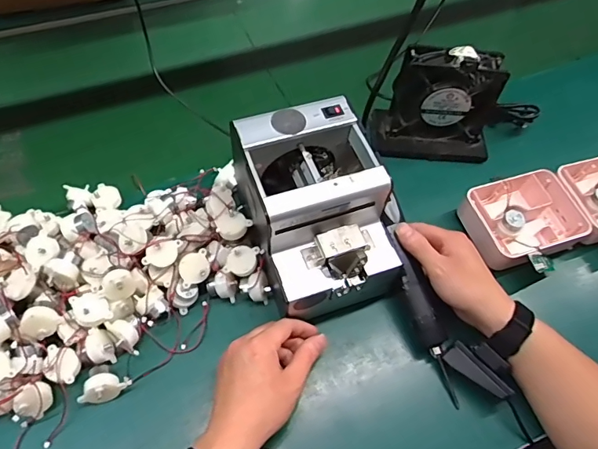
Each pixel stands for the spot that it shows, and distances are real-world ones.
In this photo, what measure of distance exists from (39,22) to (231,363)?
0.680 meters

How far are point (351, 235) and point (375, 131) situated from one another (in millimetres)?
246

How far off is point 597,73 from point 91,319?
2.769 ft

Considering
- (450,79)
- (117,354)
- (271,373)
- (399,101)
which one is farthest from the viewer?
(399,101)

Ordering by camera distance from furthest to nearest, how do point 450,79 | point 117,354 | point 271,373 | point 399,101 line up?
point 399,101, point 450,79, point 117,354, point 271,373

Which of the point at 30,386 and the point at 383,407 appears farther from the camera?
the point at 383,407

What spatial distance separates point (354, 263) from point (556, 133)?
72.6 centimetres

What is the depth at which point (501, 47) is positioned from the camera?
1128mm

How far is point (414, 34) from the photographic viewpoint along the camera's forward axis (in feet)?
2.678

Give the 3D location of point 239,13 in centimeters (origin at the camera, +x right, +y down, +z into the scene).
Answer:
(-10.5, -37.3, 80.7)

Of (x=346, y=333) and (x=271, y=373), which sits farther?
(x=346, y=333)

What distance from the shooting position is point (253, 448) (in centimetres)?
38.4

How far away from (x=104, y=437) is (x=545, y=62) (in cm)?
90.4

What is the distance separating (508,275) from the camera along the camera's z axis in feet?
1.745

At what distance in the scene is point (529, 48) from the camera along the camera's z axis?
3.455ft

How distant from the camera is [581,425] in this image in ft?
1.381

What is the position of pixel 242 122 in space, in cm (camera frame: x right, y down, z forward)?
(-5.6, -10.1, 44.9)

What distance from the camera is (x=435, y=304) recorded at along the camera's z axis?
0.480 meters

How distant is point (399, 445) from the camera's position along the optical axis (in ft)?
1.528

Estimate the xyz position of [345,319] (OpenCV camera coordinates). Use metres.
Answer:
(0.052, 0.107, 0.508)

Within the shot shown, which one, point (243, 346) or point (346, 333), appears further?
point (346, 333)

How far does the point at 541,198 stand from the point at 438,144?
5.70 inches

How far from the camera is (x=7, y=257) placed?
478 mm
